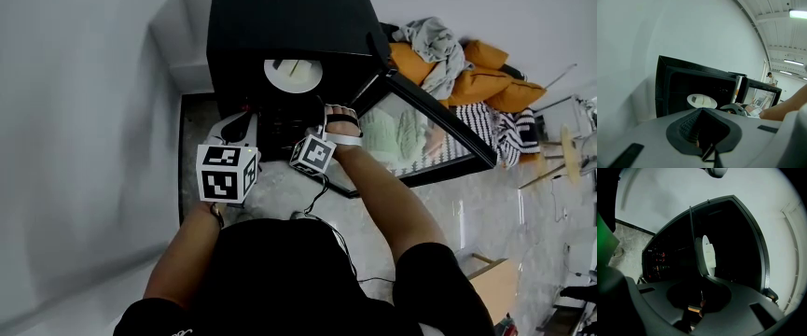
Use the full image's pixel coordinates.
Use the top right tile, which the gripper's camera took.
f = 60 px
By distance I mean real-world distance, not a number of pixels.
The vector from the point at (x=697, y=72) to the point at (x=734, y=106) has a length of 17.8 centimetres.
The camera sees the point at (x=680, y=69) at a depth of 15.1 centimetres.
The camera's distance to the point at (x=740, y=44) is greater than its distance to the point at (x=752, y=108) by 73.7 centimetres.
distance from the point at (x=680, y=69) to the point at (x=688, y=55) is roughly 49.3 centimetres
